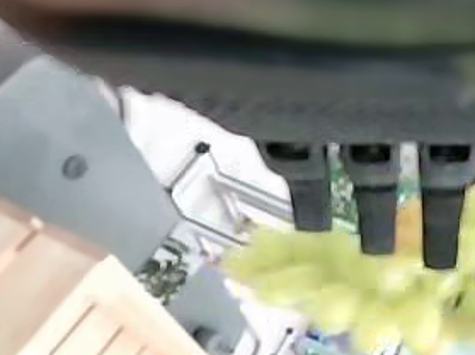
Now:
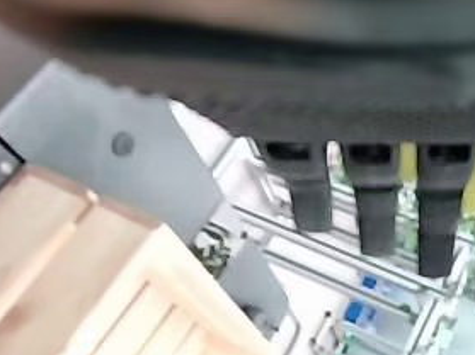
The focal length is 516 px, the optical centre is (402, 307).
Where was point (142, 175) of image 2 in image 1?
[94, 196]
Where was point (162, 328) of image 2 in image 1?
[108, 351]
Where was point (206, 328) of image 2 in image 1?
[155, 352]
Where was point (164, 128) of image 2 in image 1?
[119, 149]
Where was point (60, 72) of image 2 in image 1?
[9, 95]
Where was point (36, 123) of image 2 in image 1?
out of view
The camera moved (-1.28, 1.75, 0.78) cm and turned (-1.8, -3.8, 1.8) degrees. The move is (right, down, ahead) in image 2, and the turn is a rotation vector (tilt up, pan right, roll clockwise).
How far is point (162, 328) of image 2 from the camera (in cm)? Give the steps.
In image 1: (108, 351)
Lens distortion: small
Without the rotation = (108, 351) rotated by (1.8, 3.8, -1.8) degrees = (154, 342)
Disparity in y = 342 - 328 = 14 px
Pixels from centre = 342 - 307 = 35 px
Depth = (focal length · move down - pixels from centre · move ahead) / disparity = (516 · 1.75 - 35 · 0.78) / 14 = (903 - 27.3) / 14 = 875.7 / 14 = 62.6 cm
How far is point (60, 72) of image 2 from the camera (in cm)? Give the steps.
In image 1: (9, 95)
Lens distortion: small
Without the rotation = (9, 95) rotated by (1.8, 3.8, -1.8) degrees = (50, 98)
Disparity in y = 98 - 72 = 26 px
Pixels from centre = 98 - 307 = -209 px
Depth = (focal length · move down - pixels from centre · move ahead) / disparity = (516 · 1.75 - (-209) · 0.78) / 26 = (903 - (-163.02)) / 26 = 1066.02 / 26 = 41.0 cm
